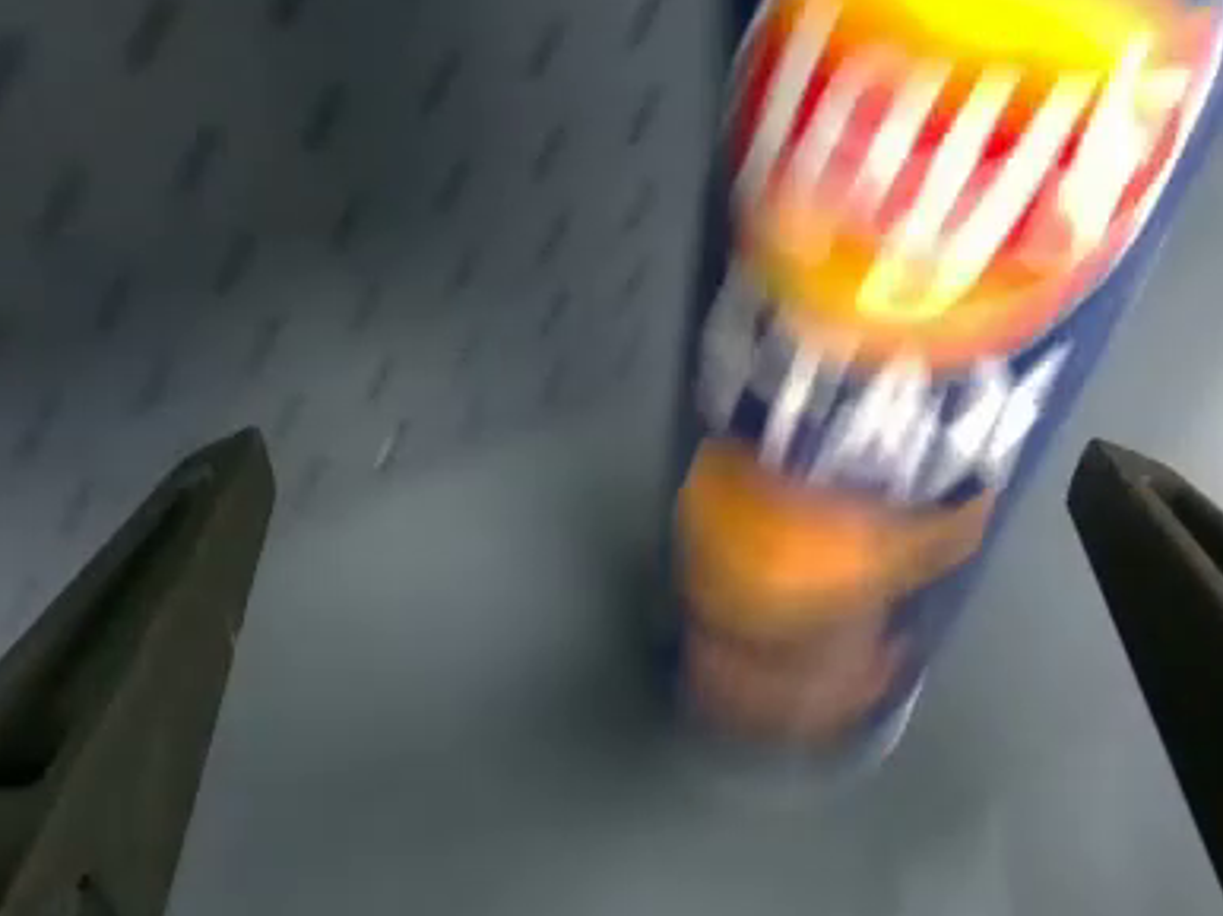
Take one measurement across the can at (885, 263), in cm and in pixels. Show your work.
True span ≈ 5.4 cm
Opposite edges: (717, 172), (1084, 372)
Span in pixels = √((1084 − 717)² + (372 − 172)²) = 418 px
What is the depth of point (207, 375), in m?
0.248
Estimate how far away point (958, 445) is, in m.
0.140
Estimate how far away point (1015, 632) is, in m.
0.257
